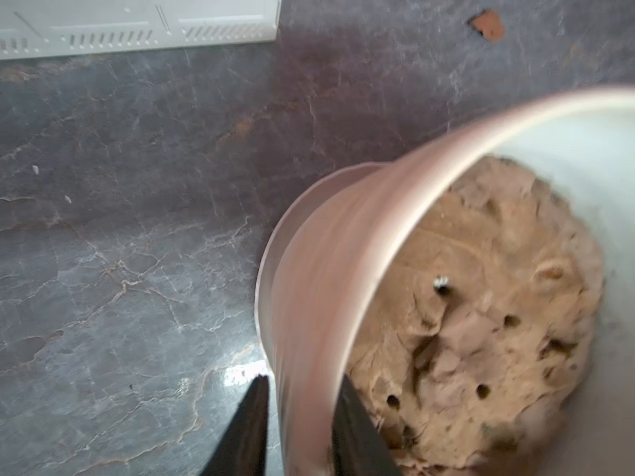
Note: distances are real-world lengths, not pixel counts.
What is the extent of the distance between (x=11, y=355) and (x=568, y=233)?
354 mm

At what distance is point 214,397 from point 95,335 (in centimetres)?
10.4

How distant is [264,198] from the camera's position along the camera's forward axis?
22.7cm

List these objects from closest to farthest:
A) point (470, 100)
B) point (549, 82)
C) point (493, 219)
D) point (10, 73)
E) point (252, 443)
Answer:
point (252, 443) < point (493, 219) < point (10, 73) < point (470, 100) < point (549, 82)

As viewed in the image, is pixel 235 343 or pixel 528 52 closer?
pixel 235 343

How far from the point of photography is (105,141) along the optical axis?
19.5 cm

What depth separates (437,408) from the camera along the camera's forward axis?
0.123 metres

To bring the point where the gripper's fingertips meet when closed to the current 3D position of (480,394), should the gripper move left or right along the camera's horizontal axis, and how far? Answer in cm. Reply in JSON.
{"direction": "right", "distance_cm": 8.1}

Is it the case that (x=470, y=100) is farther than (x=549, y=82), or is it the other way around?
(x=549, y=82)

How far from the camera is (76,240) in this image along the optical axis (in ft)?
0.630

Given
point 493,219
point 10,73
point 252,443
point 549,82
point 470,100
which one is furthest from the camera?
point 549,82

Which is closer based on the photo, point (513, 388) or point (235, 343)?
point (513, 388)

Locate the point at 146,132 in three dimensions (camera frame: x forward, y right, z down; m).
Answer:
(0.202, -0.136, -0.078)

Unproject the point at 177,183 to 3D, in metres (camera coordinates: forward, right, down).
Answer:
(0.209, -0.114, -0.042)

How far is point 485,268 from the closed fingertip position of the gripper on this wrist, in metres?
0.091

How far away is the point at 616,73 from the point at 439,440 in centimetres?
43.0

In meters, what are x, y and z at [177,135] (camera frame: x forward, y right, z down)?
(0.208, -0.113, -0.077)

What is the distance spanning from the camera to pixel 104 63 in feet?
0.635

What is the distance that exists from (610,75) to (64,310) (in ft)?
1.903

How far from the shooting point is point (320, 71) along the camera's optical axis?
23.6 centimetres

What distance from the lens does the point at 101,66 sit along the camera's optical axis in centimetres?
19.3

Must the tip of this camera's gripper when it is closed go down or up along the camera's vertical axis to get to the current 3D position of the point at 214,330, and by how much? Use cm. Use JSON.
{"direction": "down", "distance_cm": 2.2}

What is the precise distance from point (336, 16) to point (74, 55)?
0.700 feet

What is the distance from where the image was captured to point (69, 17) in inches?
6.22

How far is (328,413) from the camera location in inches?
2.71

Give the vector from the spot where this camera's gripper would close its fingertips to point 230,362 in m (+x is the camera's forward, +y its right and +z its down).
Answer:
(0.128, -0.068, 0.049)

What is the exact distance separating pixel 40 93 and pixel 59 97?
0.012 m
